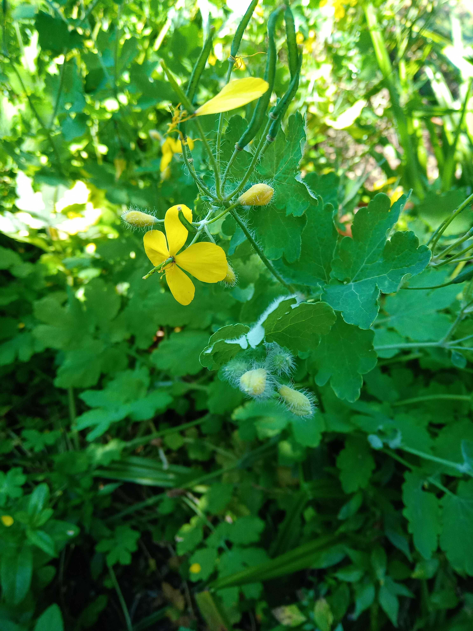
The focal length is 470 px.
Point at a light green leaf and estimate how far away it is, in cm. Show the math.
Location: (373, 262)
Edges: (345, 320), (405, 195)
Apparent span = sqrt((405 - 345)^2 + (320 - 195)^2) = 139 px
Physical span: about 3.5 cm
Depth = focal length * physical span / apparent span = 470 * 3.5 / 139 = 11.8 cm
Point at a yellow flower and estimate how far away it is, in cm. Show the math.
Location: (187, 259)
Edges: (164, 217), (205, 282)
Apparent span = sqrt((205 - 164)^2 + (282 - 217)^2) = 77 px
Physical span: about 1.7 cm
Depth = focal length * physical span / apparent span = 470 * 1.7 / 77 = 10.4 cm
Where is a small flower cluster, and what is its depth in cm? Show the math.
Location: (269, 379)
Edges: (233, 359), (315, 405)
Apparent span = sqrt((315 - 233)^2 + (405 - 359)^2) = 94 px
Physical span: about 2.3 cm
Depth = focal length * physical span / apparent span = 470 * 2.3 / 94 = 11.5 cm
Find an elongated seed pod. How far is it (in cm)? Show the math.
Location: (269, 79)
Edges: (243, 147), (283, 5)
Apparent span = sqrt((283 - 243)^2 + (147 - 5)^2) = 148 px
Physical span: about 2.8 cm
Depth = focal length * physical span / apparent span = 470 * 2.8 / 148 = 8.9 cm
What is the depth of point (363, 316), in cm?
11.1
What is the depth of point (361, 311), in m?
0.11
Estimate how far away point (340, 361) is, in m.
0.13
